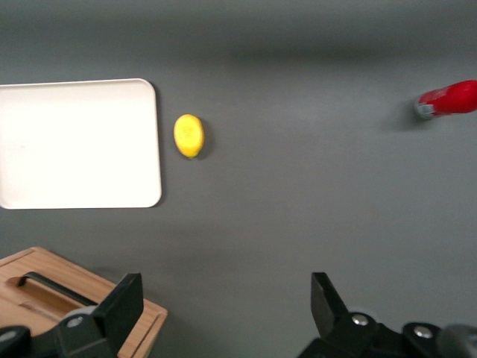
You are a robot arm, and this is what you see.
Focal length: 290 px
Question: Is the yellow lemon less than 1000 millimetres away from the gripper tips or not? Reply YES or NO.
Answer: YES

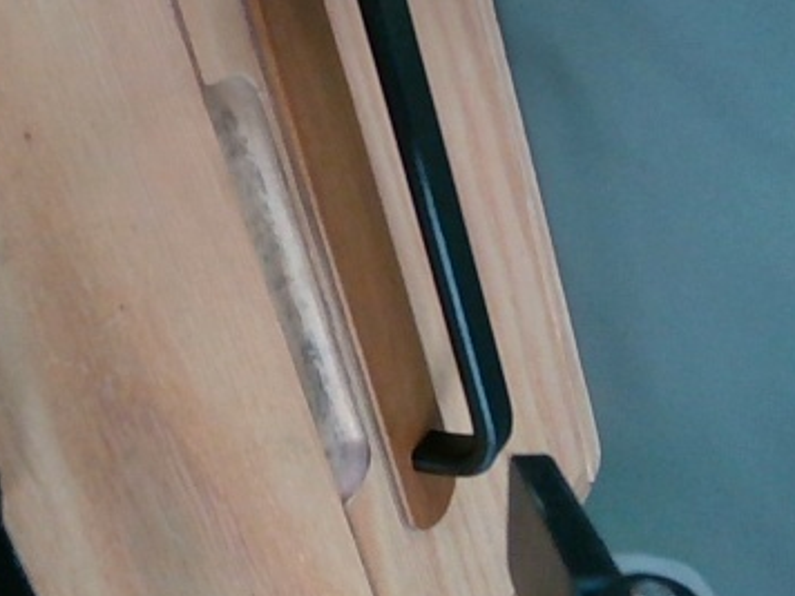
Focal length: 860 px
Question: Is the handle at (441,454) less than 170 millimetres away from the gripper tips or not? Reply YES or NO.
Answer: YES

